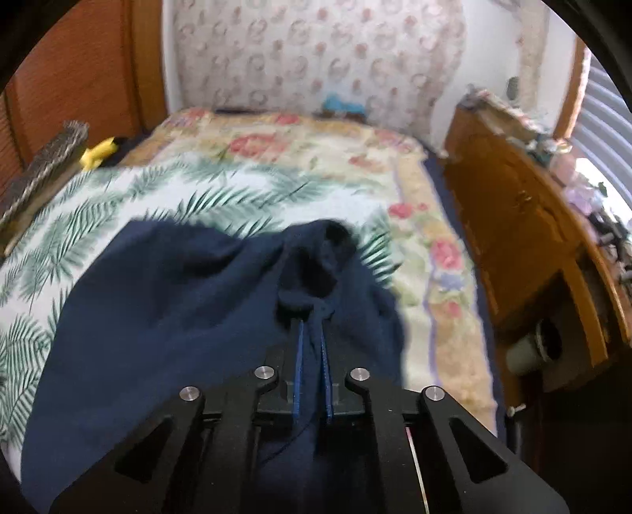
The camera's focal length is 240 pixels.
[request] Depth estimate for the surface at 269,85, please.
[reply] 1493 mm.
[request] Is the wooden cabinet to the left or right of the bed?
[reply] Right
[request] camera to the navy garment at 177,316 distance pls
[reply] 130 mm.
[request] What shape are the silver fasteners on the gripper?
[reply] The silver fasteners are round.
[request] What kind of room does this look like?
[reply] A bedroom
